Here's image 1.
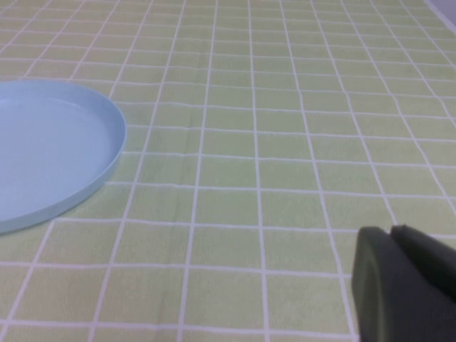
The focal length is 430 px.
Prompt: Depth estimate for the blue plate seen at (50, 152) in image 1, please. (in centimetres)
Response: 37.3

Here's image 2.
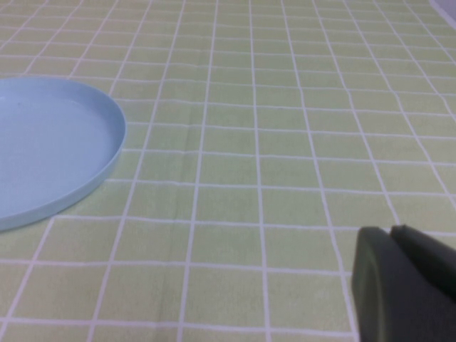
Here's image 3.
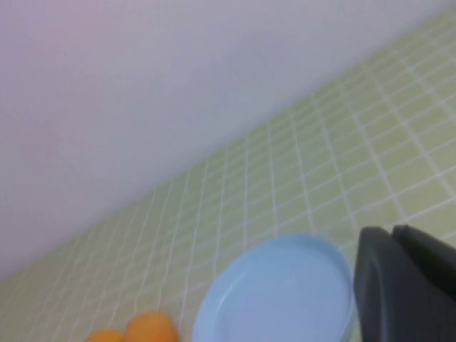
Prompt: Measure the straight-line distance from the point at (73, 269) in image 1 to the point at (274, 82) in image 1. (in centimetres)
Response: 31.0

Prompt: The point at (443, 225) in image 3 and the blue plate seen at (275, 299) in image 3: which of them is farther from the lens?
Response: blue plate seen at (275, 299) in image 3

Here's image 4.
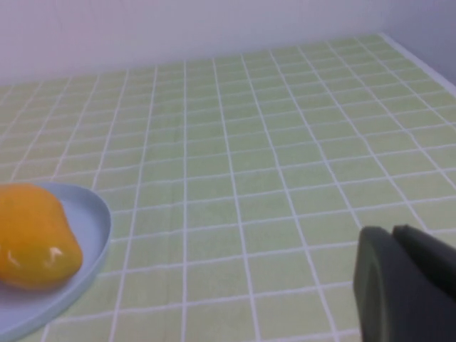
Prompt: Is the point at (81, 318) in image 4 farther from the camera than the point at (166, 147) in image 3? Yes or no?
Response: no

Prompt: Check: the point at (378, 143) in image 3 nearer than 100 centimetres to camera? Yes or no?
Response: yes

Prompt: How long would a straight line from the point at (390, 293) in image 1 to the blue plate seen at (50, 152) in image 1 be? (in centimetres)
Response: 34.6

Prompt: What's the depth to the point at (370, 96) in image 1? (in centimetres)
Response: 47.5

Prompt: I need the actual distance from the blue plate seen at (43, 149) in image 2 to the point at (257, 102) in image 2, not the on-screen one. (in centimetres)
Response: 21.1

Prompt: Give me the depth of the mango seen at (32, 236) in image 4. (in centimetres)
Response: 32.7

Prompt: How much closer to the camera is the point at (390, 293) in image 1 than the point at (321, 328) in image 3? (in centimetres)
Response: 32.1

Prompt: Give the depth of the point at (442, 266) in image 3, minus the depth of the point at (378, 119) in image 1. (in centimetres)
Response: -34.6

